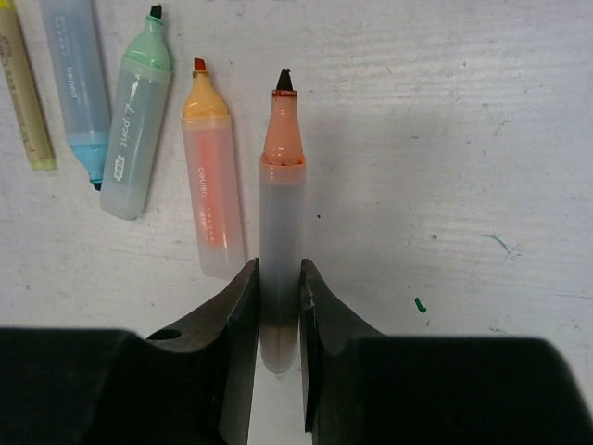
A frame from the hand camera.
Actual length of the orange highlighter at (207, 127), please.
108 mm
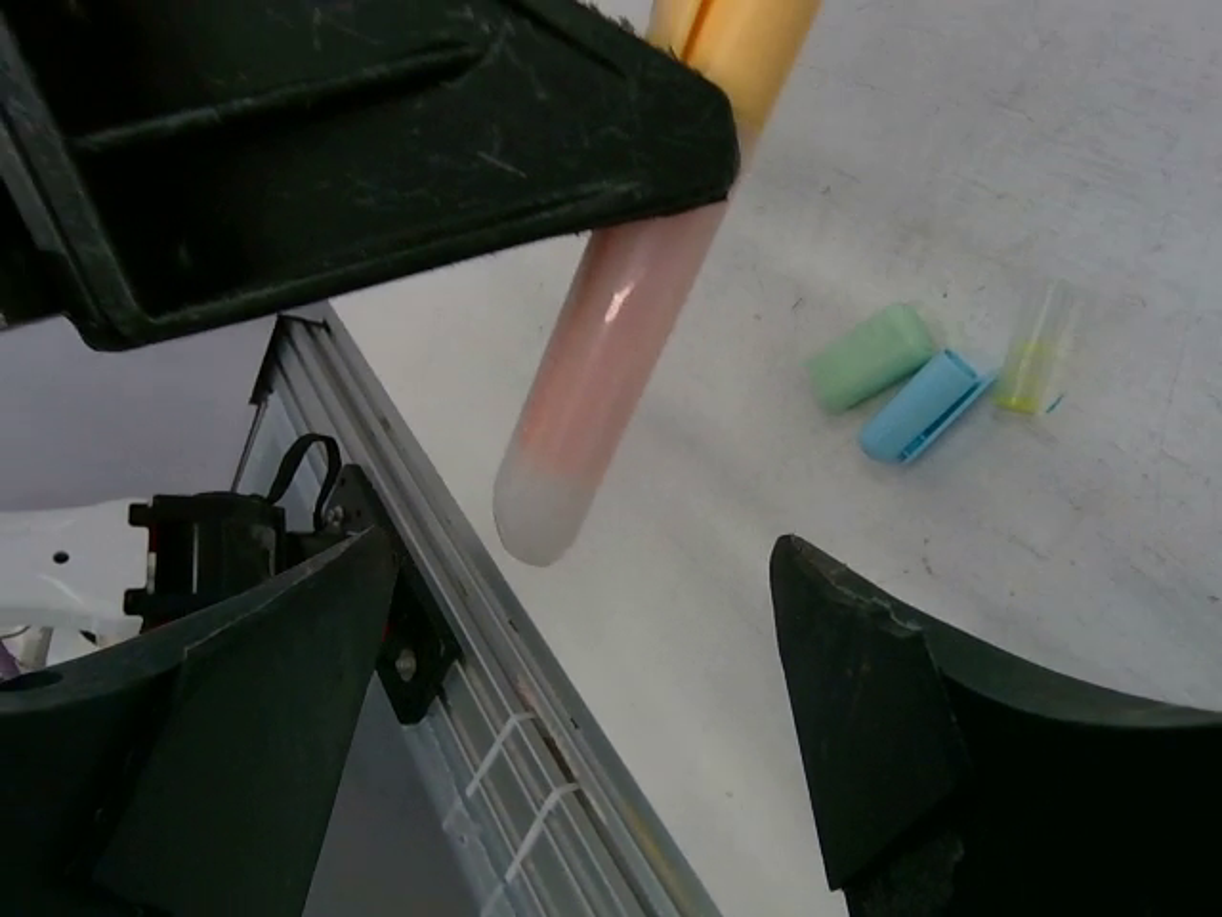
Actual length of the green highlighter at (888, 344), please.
42 mm
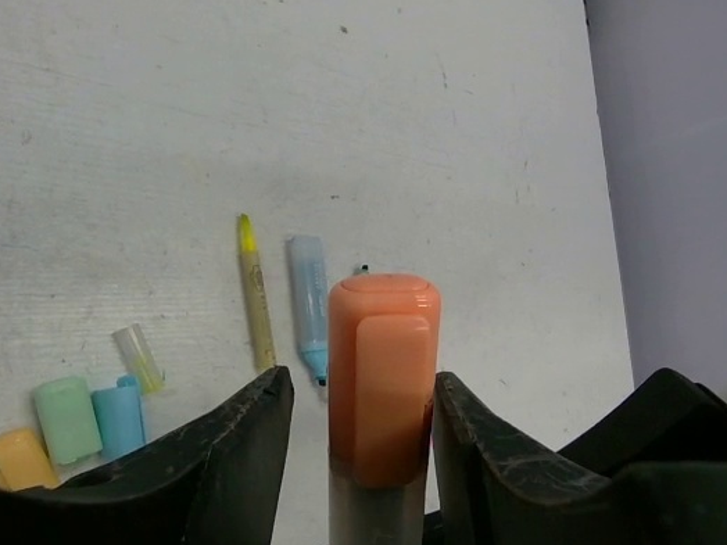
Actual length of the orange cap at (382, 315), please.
49 mm
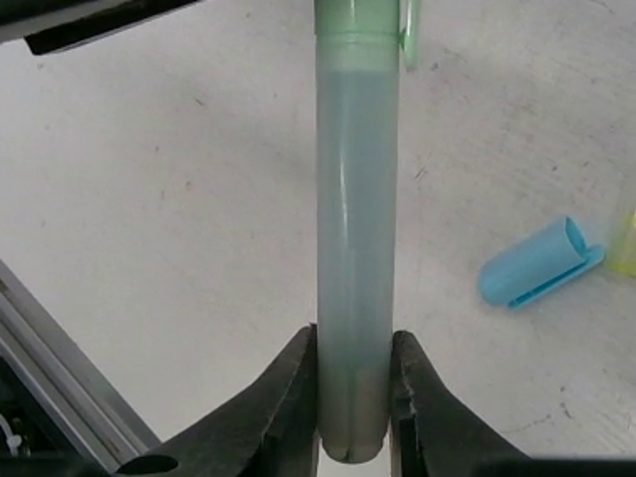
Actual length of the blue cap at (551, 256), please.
41 mm
